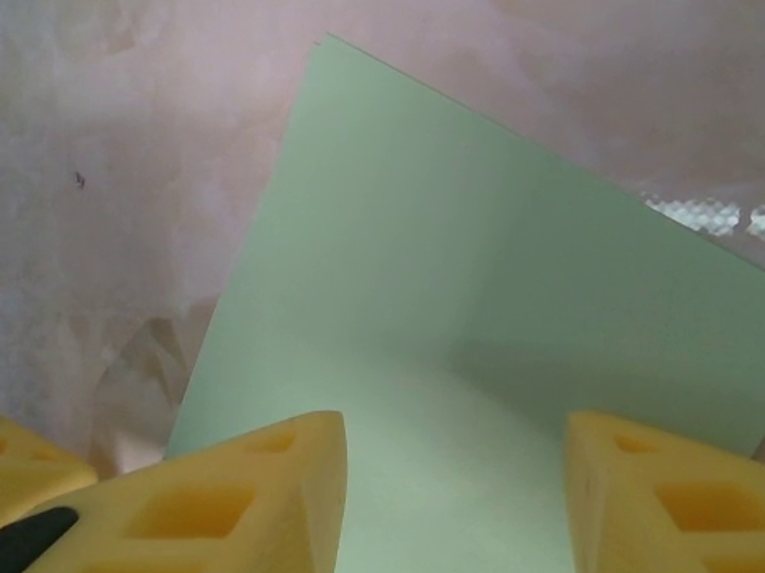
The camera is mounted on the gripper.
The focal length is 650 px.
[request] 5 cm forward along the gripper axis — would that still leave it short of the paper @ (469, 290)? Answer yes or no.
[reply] no
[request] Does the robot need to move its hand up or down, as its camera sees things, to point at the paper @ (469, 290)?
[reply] up
